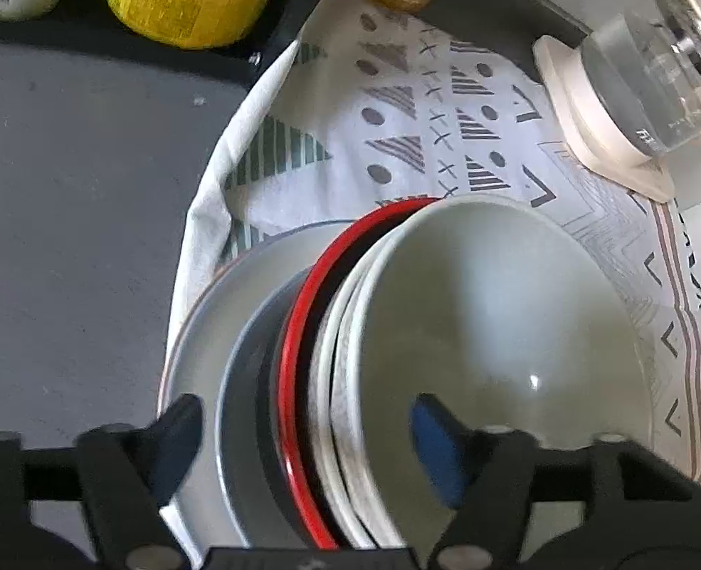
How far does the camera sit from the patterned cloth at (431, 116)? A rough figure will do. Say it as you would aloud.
thirty-nine centimetres

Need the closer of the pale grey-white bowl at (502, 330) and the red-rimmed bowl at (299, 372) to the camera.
the red-rimmed bowl

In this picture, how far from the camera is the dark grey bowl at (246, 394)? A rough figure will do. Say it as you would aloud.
twenty centimetres

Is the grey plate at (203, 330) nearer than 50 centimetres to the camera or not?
yes

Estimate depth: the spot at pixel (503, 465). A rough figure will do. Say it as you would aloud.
nine centimetres

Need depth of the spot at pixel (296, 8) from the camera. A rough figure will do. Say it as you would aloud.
twenty-six centimetres

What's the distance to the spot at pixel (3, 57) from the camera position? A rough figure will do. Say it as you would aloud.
twenty-four centimetres

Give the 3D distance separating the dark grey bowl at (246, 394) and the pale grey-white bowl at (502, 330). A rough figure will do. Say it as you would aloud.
eleven centimetres

